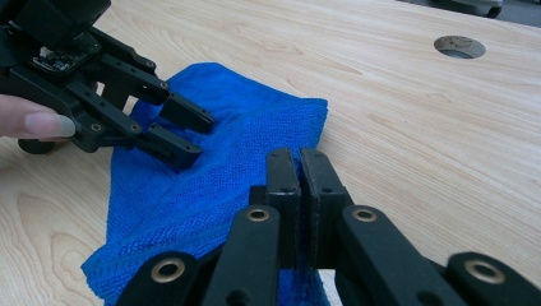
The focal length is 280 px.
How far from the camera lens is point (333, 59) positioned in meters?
0.30

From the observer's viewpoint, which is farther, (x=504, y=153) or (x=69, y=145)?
(x=69, y=145)

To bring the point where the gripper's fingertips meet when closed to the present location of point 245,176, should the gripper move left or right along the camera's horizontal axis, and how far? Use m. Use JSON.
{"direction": "left", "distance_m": 0.026}

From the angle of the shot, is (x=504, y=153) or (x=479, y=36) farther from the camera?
(x=479, y=36)

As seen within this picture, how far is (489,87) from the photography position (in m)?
0.25

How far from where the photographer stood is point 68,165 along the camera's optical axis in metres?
0.23

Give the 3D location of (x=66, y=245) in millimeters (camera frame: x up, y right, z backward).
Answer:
(-62, -135, -183)

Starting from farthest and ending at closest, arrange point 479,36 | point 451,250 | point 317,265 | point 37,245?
point 479,36, point 37,245, point 451,250, point 317,265

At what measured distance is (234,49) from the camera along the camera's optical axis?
33.3 centimetres

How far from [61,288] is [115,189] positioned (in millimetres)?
68

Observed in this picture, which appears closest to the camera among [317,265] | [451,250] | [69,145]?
[317,265]

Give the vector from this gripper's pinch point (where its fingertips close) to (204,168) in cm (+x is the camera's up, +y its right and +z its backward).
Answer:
(-0.5, -5.6, -8.9)

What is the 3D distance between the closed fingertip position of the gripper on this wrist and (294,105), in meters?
0.12

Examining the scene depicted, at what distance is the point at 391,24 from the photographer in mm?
343

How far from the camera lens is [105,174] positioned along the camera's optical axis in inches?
8.70

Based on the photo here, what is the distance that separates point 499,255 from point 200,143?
0.692 ft

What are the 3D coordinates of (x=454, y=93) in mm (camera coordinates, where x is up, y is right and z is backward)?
(54, 168, -251)

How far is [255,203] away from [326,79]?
8.72 inches

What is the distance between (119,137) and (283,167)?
137 millimetres

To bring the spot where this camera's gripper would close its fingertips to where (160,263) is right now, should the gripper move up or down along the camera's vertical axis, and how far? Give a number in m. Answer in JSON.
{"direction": "down", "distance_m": 0.016}

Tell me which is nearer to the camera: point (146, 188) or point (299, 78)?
point (146, 188)

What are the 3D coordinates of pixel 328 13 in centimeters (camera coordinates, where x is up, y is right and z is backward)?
(19.0, 8.0, -37.7)

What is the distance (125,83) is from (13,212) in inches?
4.96

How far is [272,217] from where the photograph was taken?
70 mm

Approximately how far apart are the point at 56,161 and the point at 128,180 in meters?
0.08

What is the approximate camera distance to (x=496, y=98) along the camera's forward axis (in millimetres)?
242

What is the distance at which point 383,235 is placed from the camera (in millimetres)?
62
